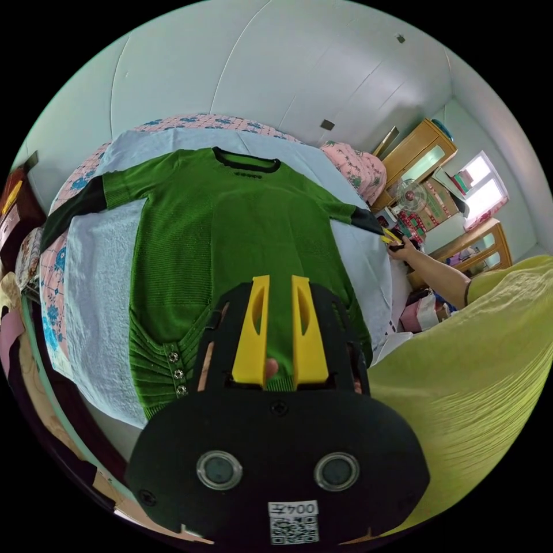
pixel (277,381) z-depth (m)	0.24
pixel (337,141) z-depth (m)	1.18
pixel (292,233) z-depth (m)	0.37
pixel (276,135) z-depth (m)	0.63
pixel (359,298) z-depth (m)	0.40
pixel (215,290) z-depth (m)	0.25
